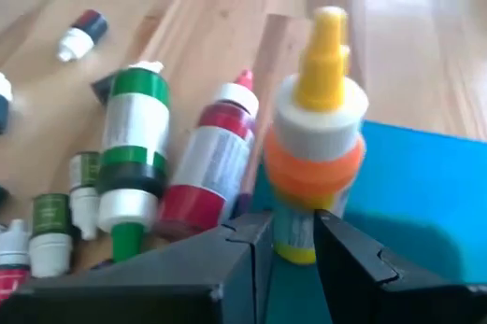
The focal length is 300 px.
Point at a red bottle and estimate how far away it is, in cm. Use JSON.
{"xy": [203, 190], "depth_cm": 14.2}
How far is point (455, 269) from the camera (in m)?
0.156
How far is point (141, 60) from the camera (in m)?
0.230
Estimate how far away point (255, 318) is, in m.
0.067
